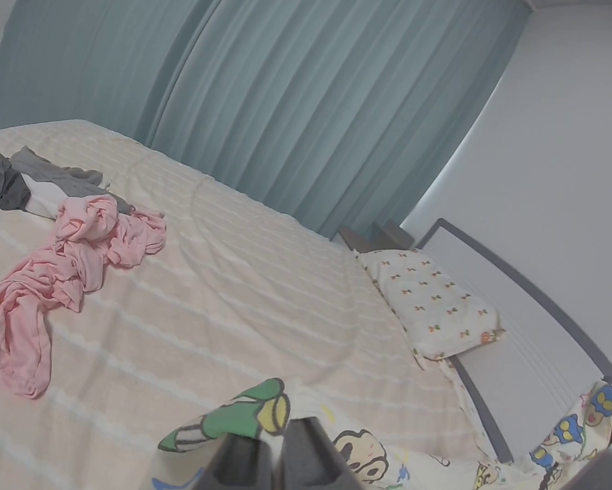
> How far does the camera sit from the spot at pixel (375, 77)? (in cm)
Approximately 119 centimetres.
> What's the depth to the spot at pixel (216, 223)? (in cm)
Approximately 70 centimetres.
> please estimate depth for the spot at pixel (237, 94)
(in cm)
Approximately 114 centimetres.
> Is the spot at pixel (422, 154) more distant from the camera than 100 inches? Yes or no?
No.
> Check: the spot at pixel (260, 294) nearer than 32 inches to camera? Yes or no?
Yes.
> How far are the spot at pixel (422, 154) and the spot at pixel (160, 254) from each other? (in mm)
Approximately 1620 millimetres.
